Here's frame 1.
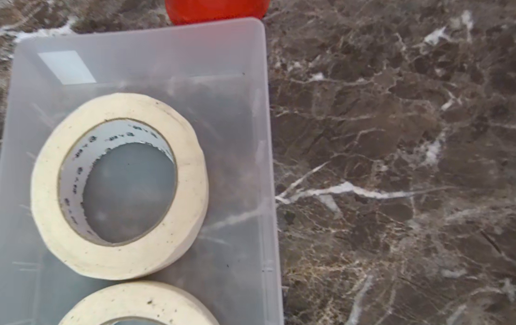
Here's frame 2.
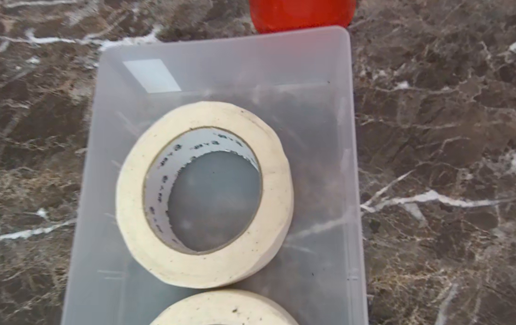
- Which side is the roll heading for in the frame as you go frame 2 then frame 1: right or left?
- Left
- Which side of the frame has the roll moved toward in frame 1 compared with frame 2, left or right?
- Left
